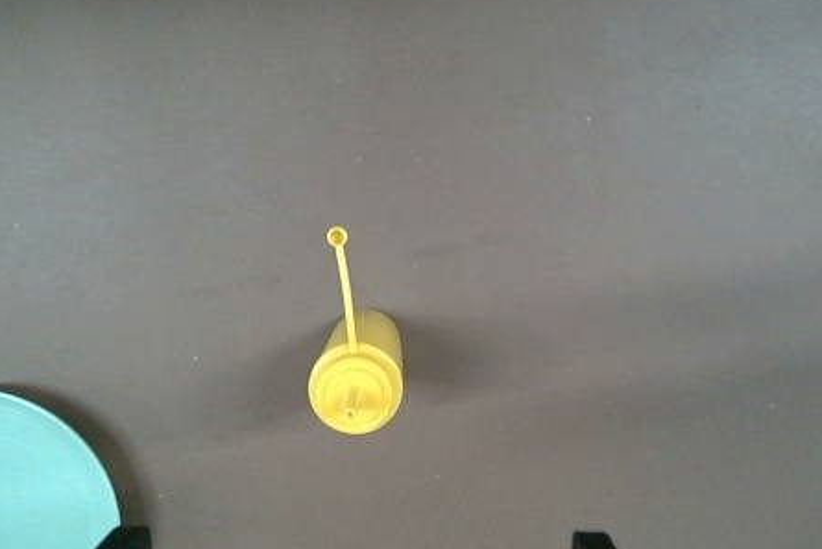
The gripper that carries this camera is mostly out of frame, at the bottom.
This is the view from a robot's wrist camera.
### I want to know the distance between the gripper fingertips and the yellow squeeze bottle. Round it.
0.19m.

